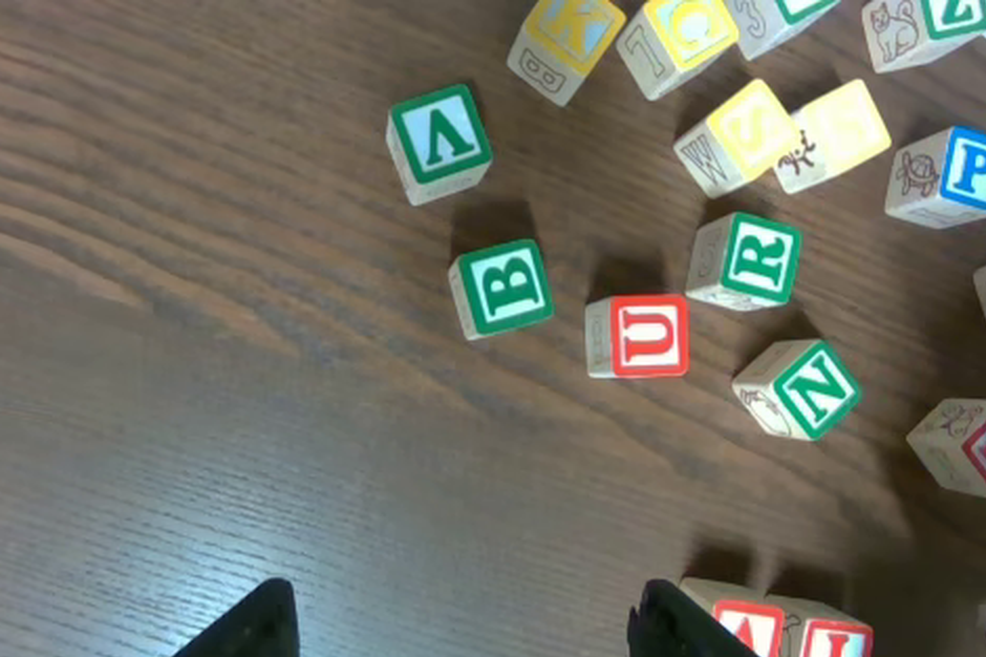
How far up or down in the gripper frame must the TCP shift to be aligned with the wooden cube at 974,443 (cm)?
Down 7.2 cm
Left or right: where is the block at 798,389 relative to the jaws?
Right
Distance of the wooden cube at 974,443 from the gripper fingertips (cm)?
About 27.5 cm
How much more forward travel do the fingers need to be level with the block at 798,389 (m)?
About 0.164 m
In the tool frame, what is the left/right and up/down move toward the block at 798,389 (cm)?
Right 13.1 cm and down 4.7 cm
